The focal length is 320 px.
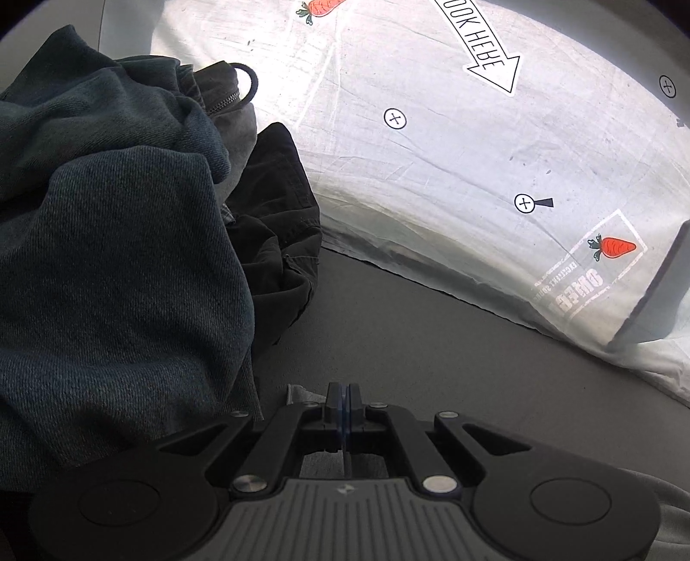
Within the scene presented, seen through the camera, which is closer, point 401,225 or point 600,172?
point 600,172

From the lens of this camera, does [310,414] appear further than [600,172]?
No

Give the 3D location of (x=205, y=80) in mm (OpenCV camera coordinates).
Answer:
(-108, -184, 187)

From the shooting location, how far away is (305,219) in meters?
0.347

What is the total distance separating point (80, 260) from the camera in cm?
9.7

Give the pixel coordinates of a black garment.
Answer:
(276, 225)

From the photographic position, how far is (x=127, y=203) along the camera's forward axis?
10.1 cm

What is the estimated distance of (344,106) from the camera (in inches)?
13.43

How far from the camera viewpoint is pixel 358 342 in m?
0.292

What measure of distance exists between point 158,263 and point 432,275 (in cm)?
33.7

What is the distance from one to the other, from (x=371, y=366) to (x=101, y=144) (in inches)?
9.88

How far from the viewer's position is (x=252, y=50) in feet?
1.009

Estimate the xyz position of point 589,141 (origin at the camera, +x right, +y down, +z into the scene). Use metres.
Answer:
(0.277, -0.195, 0.244)

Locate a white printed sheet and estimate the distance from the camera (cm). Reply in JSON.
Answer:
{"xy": [431, 151], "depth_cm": 34.3}

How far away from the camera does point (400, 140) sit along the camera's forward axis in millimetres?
349

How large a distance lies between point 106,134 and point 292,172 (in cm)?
29.8

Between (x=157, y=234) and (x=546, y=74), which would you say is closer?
(x=157, y=234)

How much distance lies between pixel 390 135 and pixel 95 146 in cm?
33.4

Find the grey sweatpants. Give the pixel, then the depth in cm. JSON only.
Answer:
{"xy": [298, 393], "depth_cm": 22.6}

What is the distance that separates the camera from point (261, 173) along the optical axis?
378mm
